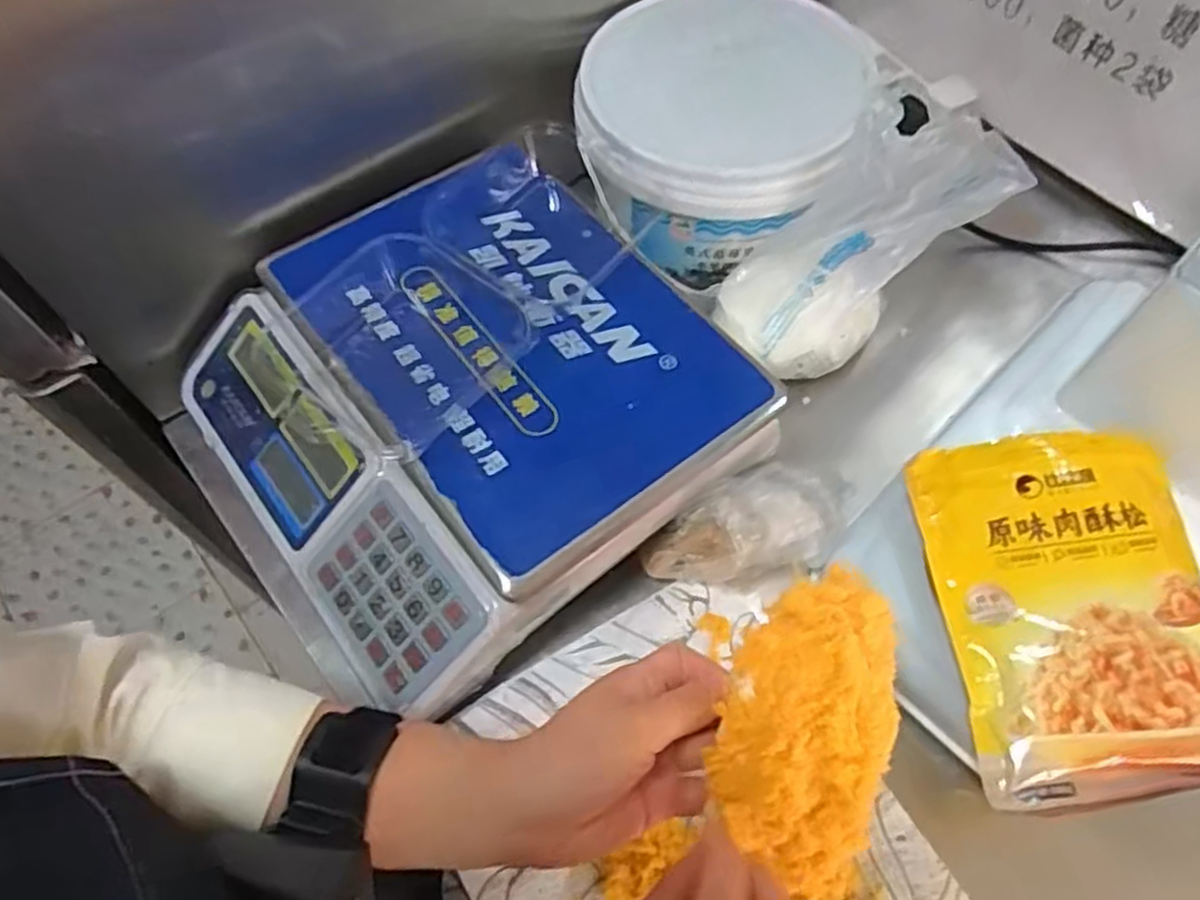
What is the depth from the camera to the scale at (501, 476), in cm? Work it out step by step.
Opposite edges: (273, 602), (669, 282)
Physical span across the line of sight ≈ 35.5 cm
Span in the image = √((669 - 273)² + (602 - 282)²) = 509 px
Focal length ≈ 770 px
Distance = focal length × physical span / span in the image = 770 × 35.5 / 509 = 53.7 cm
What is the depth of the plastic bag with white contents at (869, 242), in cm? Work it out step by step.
Opposite edges: (754, 358), (993, 131)
Physical span across the line of sight ≈ 24.1 cm
Span in the image = √((993 - 754)² + (358 - 131)²) = 330 px
Distance = focal length × physical span / span in the image = 770 × 24.1 / 330 = 56.2 cm
